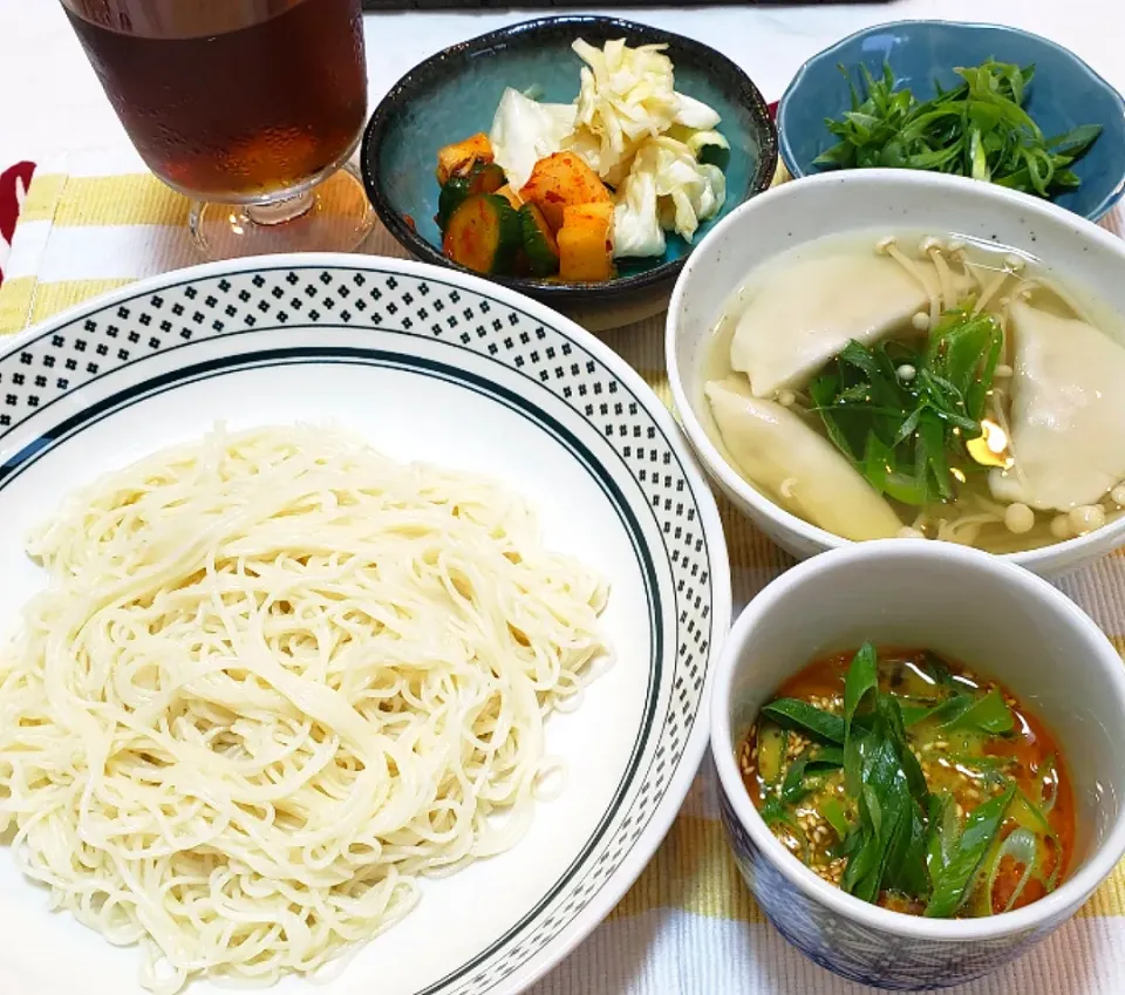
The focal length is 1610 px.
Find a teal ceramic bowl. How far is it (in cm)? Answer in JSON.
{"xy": [554, 75], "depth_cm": 57.2}
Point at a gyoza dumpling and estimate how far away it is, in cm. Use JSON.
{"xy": [826, 315], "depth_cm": 48.1}
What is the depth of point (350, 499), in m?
0.477
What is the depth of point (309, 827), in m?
0.423
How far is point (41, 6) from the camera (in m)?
0.669
